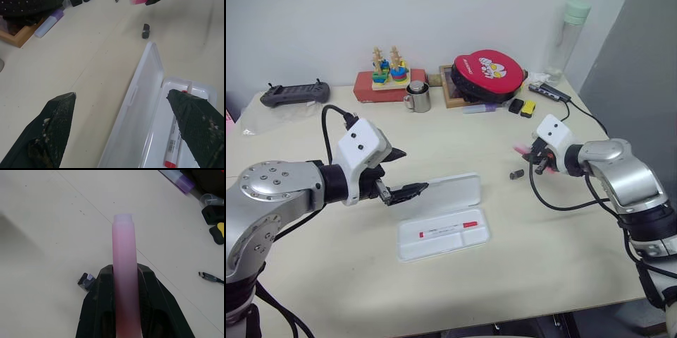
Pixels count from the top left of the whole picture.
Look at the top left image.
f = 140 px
Where along the depth axis is the red marker located at (174,140), counting from the camera, in inches? No need to be exact.
Answer: 8
Where along the depth axis is point (99,97), counting from the camera, in inches? No need to be exact.
Answer: 11
Where along the depth axis is point (12,59), counting from the camera, in inches? No need to be exact.
Answer: 15
Where along the depth axis is point (116,77), counting from the camera, in inches? No need to be exact.
Answer: 12
Where along the depth axis is point (174,25), counting from the camera, in inches? No need to be exact.
Answer: 13
Where along the depth axis is point (75,82), counting from the camera, in inches? No need to be exact.
Answer: 12
